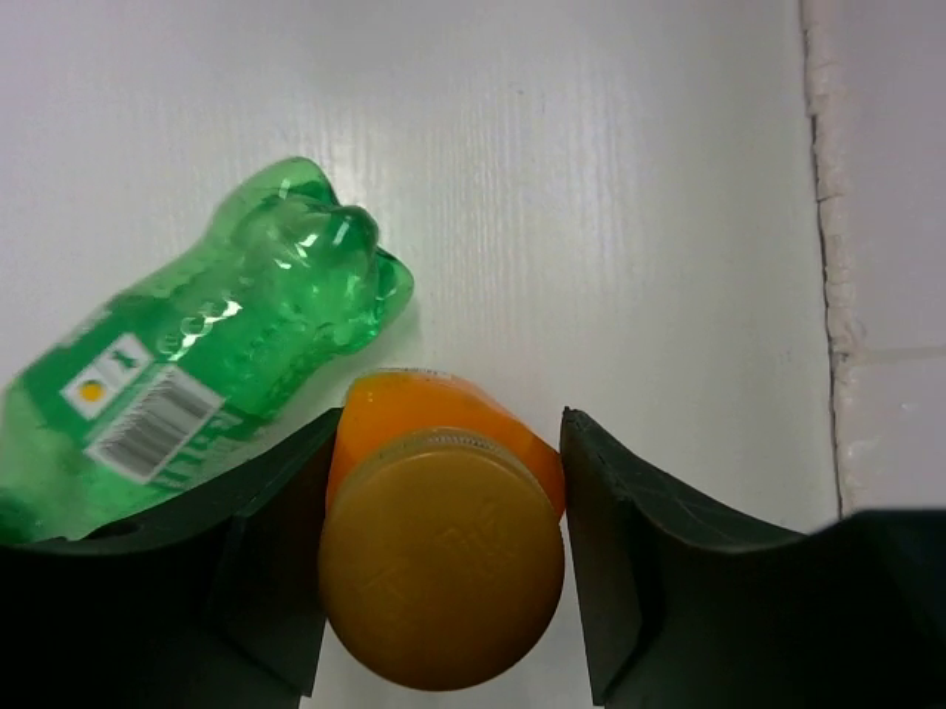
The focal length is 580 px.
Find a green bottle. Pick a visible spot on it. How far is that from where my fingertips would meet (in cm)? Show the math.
Where the fingertips would meet: pixel (452, 427), depth: about 14.9 cm
Green bottle: pixel (129, 414), depth: about 14.7 cm
Forward = object depth - fingertip depth = 14.7 - 14.9 = -0.2 cm
Right of the fingertips: about -8.2 cm
Down from the fingertips: about -0.3 cm
Straight-line distance = sqrt(forward^2 + right^2 + down^2) = sqrt((-0.2)^2 + (-8.2)^2 + (-0.3)^2) = 8.2 cm
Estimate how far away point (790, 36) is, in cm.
23.9
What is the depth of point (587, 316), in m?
0.225
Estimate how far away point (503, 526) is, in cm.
9.3
